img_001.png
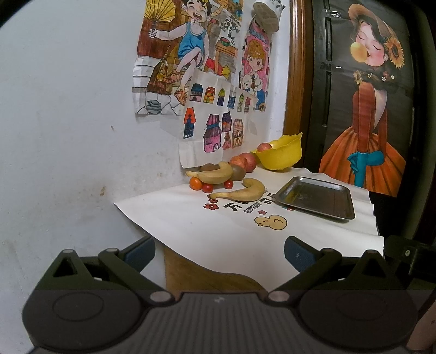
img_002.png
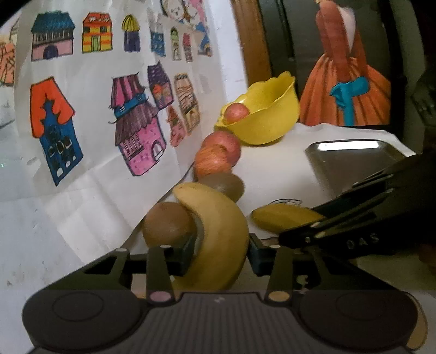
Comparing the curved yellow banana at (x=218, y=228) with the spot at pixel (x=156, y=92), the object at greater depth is the spot at pixel (x=156, y=92).
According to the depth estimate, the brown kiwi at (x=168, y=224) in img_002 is eighteen centimetres from the camera.
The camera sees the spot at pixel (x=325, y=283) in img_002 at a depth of six centimetres.
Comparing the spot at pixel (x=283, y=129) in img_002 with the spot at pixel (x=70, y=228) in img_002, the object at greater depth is the spot at pixel (x=283, y=129) in img_002.
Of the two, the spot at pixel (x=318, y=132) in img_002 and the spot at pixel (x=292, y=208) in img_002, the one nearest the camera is the spot at pixel (x=292, y=208) in img_002.
